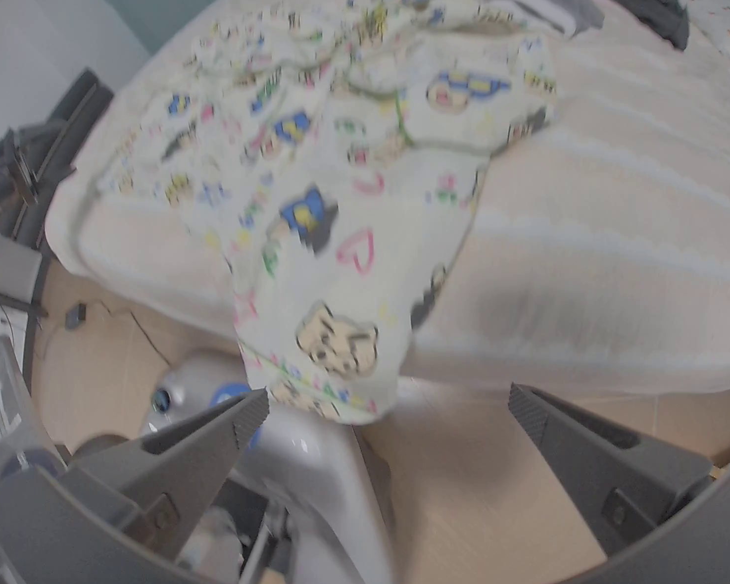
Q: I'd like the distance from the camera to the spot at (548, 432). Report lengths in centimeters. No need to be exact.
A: Its depth is about 6 cm.
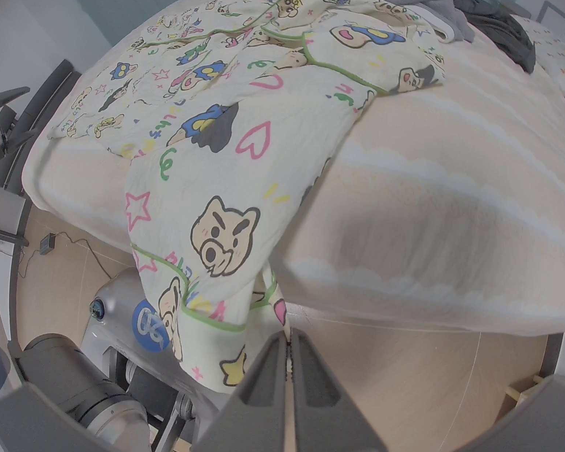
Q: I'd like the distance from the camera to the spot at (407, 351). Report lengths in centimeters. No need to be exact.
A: Its depth is about 40 cm.
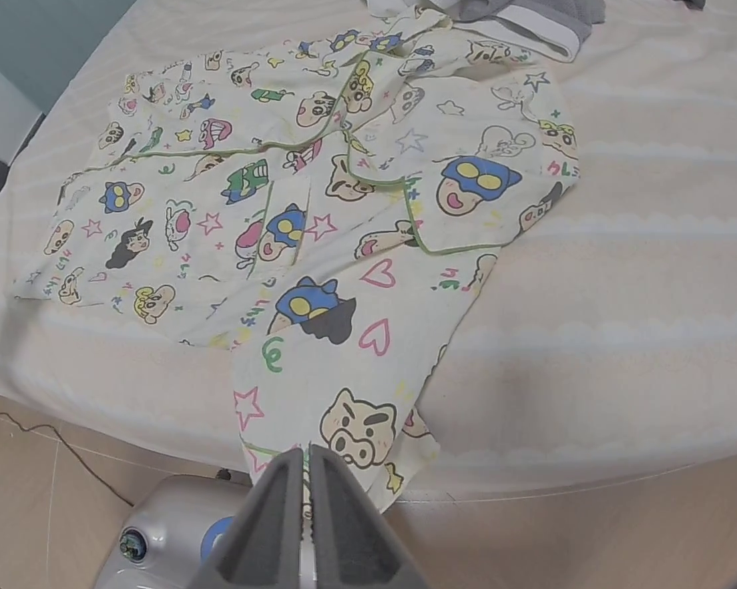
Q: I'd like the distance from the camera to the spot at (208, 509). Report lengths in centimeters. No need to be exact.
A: Its depth is about 37 cm.
